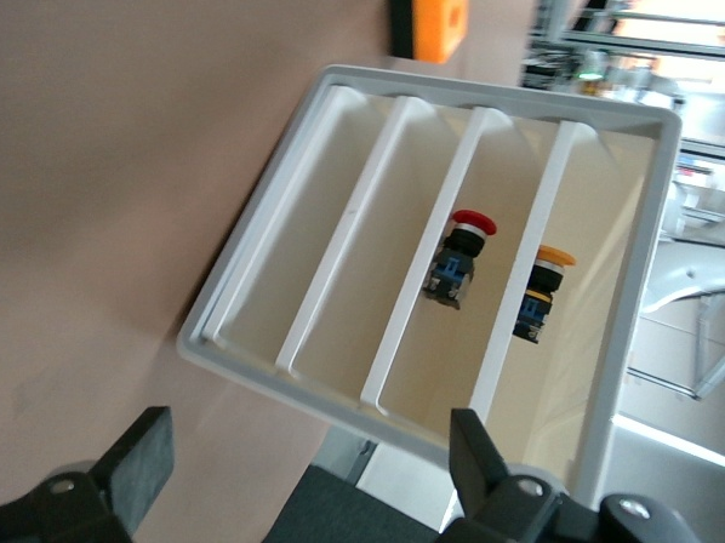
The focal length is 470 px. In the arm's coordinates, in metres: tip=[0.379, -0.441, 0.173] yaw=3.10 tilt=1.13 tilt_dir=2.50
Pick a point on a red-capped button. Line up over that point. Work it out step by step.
Red-capped button: pixel (460, 259)
Spot straight below the gripper: (9, 281)
Offset right in the picture ≈ 0.232 m
Offset up in the picture ≈ -0.077 m (measured parallel to the ground, though from here the point appears above the landing spot)
Picture right, in the arm's axes = (cos(yaw), sin(yaw)) = (cos(3.10), sin(3.10)) = (-0.999, 0.042)
Picture up, in the arm's axes = (-sin(yaw), cos(yaw)) = (-0.042, -0.999)
Move = offset right × picture right + offset up × picture up = 0.232 × (-0.999, 0.042) + (-0.077) × (-0.042, -0.999) = (-0.229, 0.087) m
Target = tip + move = (0.379, -0.441) + (-0.229, 0.087) = (0.150, -0.354) m
Length of the move = √((-0.229)² + 0.087²) = 0.245 m
Lined up before the move (within 0.02 m)? 0.245 ≥ 0.02, so no
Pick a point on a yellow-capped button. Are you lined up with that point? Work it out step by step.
Yellow-capped button: pixel (541, 293)
Spot straight below the gripper: (9, 281)
Offset right in the picture ≈ 0.245 m
Offset up in the picture ≈ -0.097 m
Picture right, in the arm's axes = (cos(yaw), sin(yaw)) = (cos(3.10), sin(3.10)) = (-0.999, 0.042)
Picture up, in the arm's axes = (-sin(yaw), cos(yaw)) = (-0.042, -0.999)
Move = offset right × picture right + offset up × picture up = 0.245 × (-0.999, 0.042) + (-0.097) × (-0.042, -0.999) = (-0.241, 0.107) m
Target = tip + move = (0.379, -0.441) + (-0.241, 0.107) = (0.138, -0.334) m
Length of the move = √((-0.241)² + 0.107²) = 0.264 m
Lined up (within 0.02 m)? 0.264 ≥ 0.02, so no
